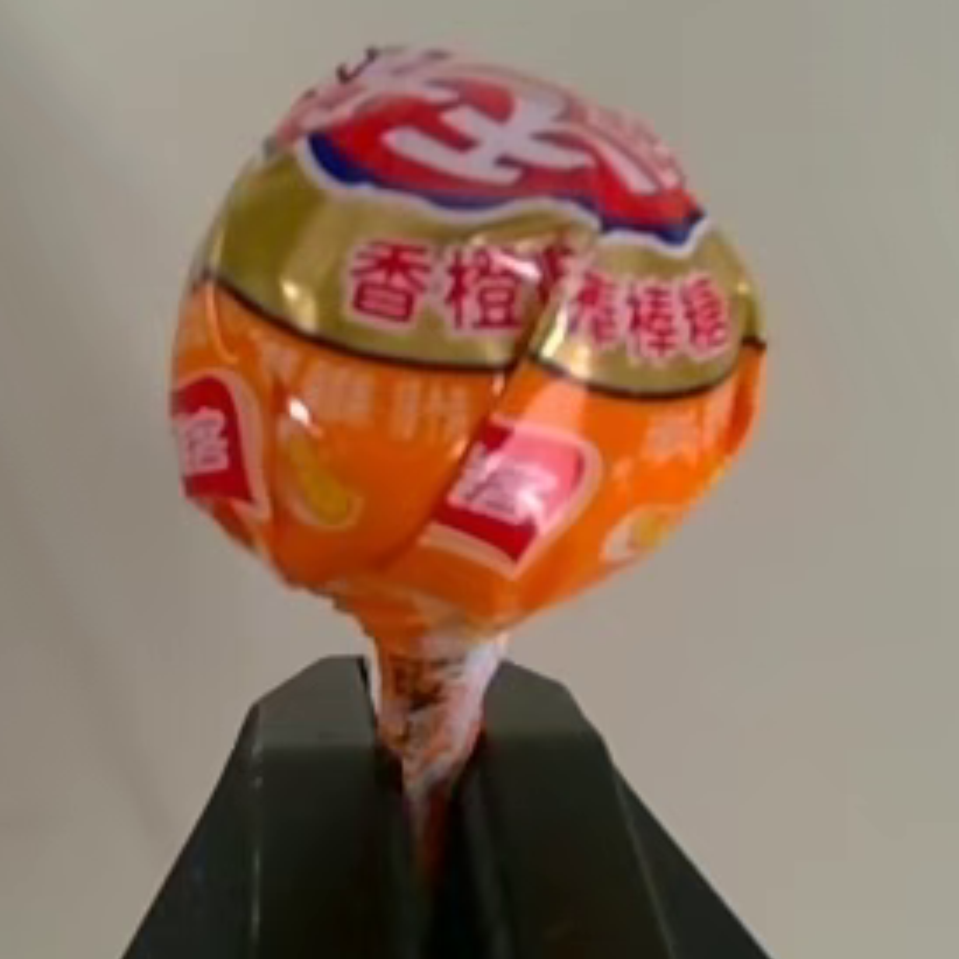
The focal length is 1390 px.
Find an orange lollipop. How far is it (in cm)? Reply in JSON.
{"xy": [474, 344], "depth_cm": 6.8}
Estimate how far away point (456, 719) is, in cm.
7.8
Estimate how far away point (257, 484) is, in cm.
7.2
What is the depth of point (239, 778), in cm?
7.7
